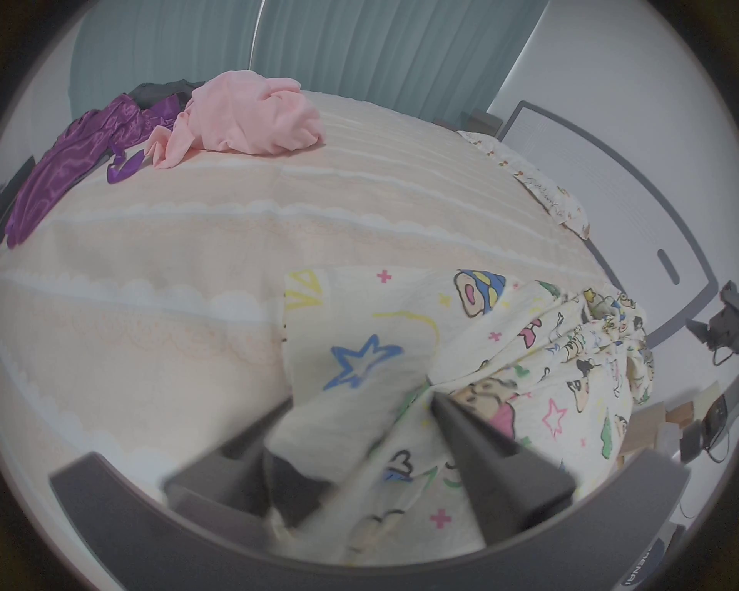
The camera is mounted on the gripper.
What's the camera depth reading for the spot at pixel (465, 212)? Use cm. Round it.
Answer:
~22 centimeters.
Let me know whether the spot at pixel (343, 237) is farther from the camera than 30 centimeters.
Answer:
No.
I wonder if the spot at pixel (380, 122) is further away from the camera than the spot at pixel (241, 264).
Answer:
Yes.
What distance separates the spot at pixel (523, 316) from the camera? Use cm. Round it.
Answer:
~11 centimeters.
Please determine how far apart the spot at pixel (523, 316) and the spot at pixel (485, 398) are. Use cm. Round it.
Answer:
~6 centimeters.
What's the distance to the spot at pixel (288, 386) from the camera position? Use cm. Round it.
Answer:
~7 centimeters.
